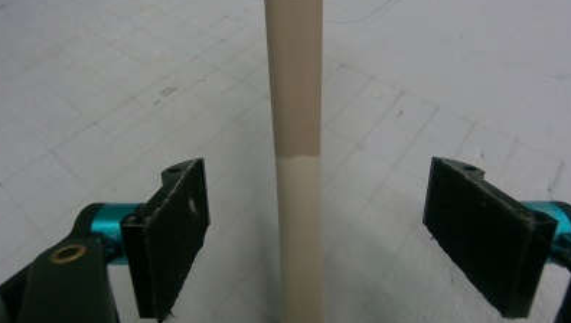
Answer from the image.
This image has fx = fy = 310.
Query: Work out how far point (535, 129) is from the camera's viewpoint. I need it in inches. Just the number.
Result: 6.1
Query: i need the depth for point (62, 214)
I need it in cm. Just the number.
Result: 13.2
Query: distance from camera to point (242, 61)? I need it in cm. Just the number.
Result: 19.2
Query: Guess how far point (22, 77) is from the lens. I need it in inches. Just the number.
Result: 7.5
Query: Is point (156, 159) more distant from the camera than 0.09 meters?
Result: yes
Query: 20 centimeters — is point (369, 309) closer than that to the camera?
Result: yes
